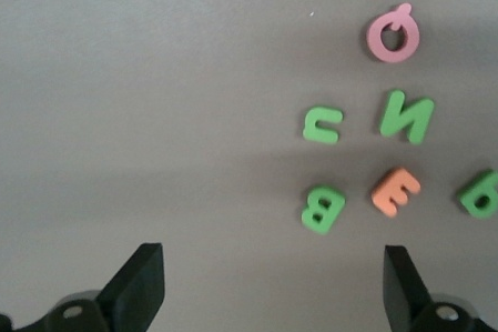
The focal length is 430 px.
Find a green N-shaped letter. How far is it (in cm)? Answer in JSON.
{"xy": [398, 117], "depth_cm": 28.9}
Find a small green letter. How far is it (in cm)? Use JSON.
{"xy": [479, 198], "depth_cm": 30.7}
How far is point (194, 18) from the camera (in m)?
0.282
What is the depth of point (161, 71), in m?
0.289
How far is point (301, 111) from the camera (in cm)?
29.5
